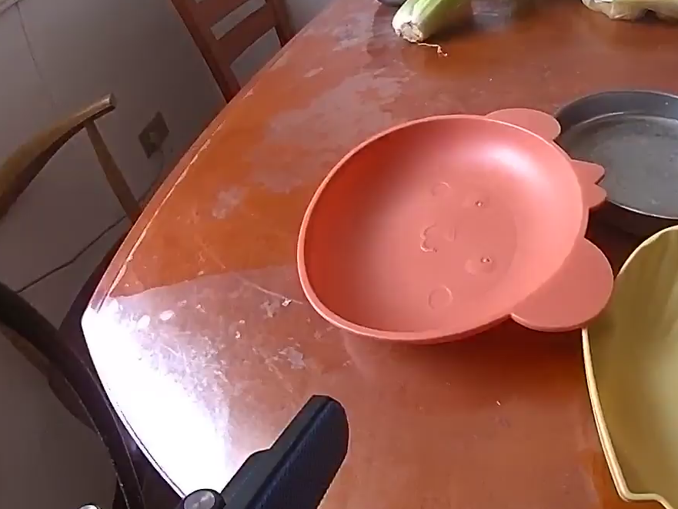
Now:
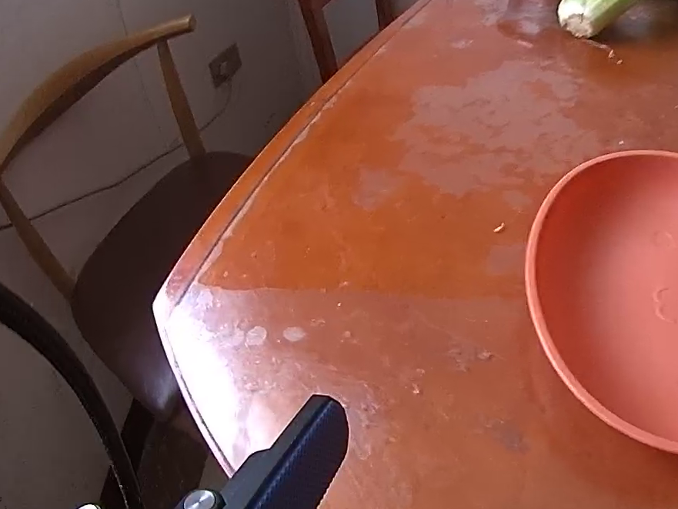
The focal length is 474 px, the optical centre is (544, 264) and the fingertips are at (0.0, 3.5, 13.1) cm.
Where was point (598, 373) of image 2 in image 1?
[356, 303]
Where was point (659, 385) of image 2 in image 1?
[411, 304]
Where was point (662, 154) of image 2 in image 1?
[437, 118]
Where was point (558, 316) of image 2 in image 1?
[323, 268]
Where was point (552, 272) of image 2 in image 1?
[327, 234]
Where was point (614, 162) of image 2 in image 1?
[392, 135]
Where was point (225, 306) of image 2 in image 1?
[125, 307]
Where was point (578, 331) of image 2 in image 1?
[346, 275]
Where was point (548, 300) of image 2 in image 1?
[315, 257]
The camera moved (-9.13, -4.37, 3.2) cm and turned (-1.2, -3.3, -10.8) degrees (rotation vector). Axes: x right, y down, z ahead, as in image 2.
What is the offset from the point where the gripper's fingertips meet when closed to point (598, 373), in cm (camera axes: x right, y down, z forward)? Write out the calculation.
Match in image 1: (356, 303)
Lens distortion: small
Corrected for the turn = (356, 303) rotated by (1.2, 3.3, 10.8) degrees = (384, 260)
Shift in x = 384 - 598 = -214 px
Pixels from centre = 384 - 544 = -160 px
Depth = (focal length · move right - pixels from centre · move ahead) / shift = (474 · (-9.13) - (-160) · 3.2) / (-214) = (-4327.62 - (-512)) / (-214) = -3815.62 / (-214) = 17.8 cm
Right of the camera = (x - centre x) · depth / focal length = (598 - 544) · 17.8 / 474 = 2.0 cm
Down from the camera = (y - centre y) · depth / focal length = (373 - 264) · 17.8 / 474 = 4.1 cm
Offset = (right, down, depth) - fingertips = (2.0, 4.1, 17.8) - (0.0, 3.5, 13.1) = (2.0, 0.6, 4.7) cm
Would closing now pinch that exact spot? no
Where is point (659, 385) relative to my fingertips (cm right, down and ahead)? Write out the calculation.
Match in image 1: (411, 304)
Lens distortion: small
Corrected for the turn = (411, 304) rotated by (1.2, 3.3, 10.8) degrees = (436, 271)
Shift in x = 436 - 659 = -223 px
Pixels from centre = 436 - 544 = -108 px
Depth = (focal length · move right - pixels from centre · move ahead) / shift = (474 · (-9.13) - (-108) · 3.2) / (-223) = (-4327.62 - (-345.6)) / (-223) = -3982.02 / (-223) = 17.9 cm
Right of the camera ≈ 4.5 cm
Down from the camera ≈ 4.7 cm
Offset = (right, down, depth) - fingertips = (4.5, 4.7, 17.9) - (0.0, 3.5, 13.1) = (4.5, 1.2, 4.8) cm
Would closing now pinch that exact spot? no
